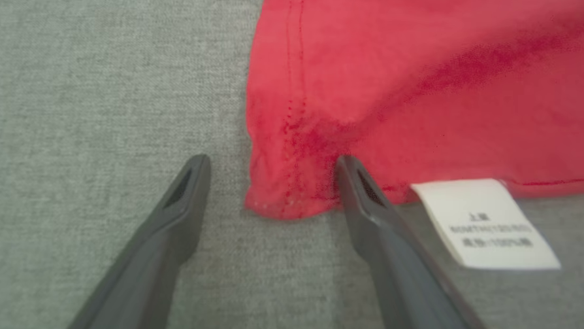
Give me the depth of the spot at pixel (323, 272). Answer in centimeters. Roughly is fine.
9 centimeters from the camera.
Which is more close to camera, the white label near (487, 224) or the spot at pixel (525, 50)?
The white label near (487, 224), by the look of it.
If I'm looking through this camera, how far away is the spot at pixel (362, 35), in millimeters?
Depth: 123 millimeters.
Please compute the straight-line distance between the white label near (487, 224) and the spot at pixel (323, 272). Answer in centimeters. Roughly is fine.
Close to 4 centimeters.
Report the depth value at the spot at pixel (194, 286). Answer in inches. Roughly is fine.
It's about 3 inches away.
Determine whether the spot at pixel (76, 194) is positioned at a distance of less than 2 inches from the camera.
no
